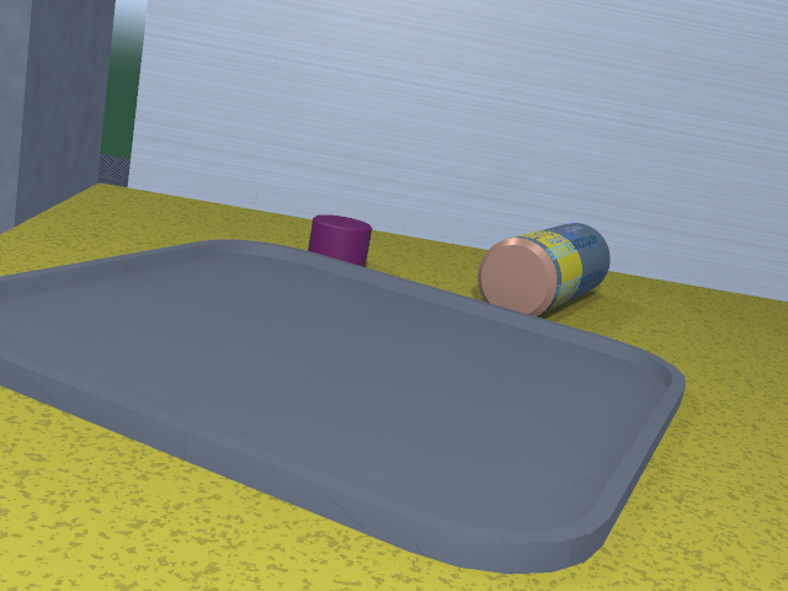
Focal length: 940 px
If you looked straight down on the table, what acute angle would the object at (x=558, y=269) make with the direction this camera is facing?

about 26 degrees

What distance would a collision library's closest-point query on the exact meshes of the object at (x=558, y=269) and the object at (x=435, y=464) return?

about 1.1 centimeters

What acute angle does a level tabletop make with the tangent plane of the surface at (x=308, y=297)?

about 0 degrees

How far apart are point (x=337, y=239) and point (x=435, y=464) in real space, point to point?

about 29.9 centimeters

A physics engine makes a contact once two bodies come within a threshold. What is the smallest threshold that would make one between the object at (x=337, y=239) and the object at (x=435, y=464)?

about 0.7 centimeters

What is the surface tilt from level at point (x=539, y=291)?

about 89 degrees

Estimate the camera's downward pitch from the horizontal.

about 15 degrees

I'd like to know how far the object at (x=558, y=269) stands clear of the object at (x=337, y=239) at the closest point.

about 8.6 centimeters

